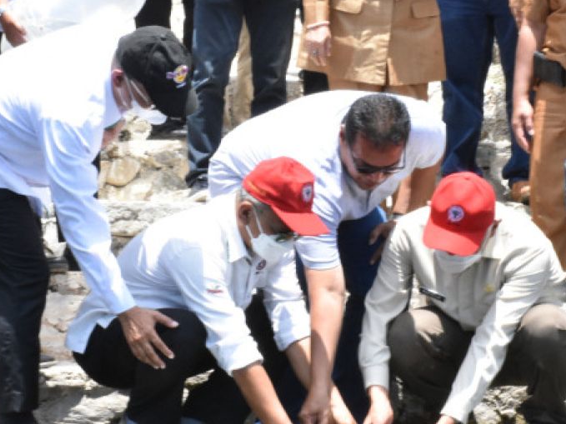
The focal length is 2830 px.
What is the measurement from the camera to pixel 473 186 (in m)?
11.1

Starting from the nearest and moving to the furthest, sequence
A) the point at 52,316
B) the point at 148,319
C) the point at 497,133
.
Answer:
the point at 148,319
the point at 52,316
the point at 497,133

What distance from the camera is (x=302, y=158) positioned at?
11300 mm

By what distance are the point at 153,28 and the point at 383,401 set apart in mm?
1797

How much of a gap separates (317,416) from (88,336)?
967mm

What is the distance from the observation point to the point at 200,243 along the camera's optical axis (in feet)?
35.5

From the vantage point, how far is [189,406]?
38.8 feet

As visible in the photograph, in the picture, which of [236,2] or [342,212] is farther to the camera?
[236,2]

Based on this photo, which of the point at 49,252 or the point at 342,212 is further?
the point at 49,252

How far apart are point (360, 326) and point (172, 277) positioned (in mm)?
1294

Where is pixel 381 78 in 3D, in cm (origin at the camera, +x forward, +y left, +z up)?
(1316, -46, 62)

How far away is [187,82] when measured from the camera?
34.0 ft

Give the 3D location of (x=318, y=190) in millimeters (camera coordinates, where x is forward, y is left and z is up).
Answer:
(11162, -142, 86)

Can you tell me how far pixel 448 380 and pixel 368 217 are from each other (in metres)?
0.79

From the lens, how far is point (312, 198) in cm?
1044

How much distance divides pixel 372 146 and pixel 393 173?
0.47 meters

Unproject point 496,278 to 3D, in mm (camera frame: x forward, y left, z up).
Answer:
(11461, -867, -271)

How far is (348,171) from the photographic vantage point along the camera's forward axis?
11.4 meters

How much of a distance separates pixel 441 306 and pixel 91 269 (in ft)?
6.34

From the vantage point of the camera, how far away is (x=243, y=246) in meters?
10.9

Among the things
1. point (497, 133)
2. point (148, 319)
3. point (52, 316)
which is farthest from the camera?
point (497, 133)

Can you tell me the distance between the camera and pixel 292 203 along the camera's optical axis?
410 inches
